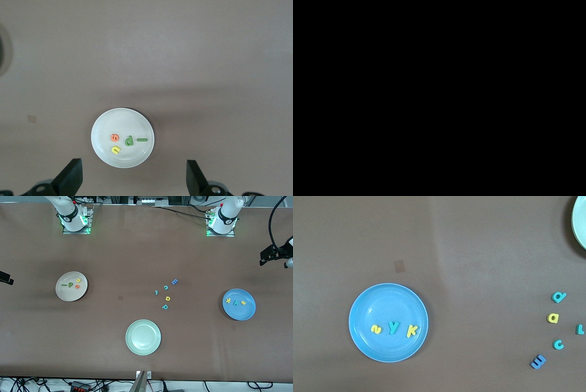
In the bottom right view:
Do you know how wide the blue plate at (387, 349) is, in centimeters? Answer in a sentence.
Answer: The width across the blue plate at (387, 349) works out to 19.9 cm.
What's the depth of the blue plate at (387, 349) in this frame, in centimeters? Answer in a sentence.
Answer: The blue plate at (387, 349) lies at roughly 58.6 cm from the camera.
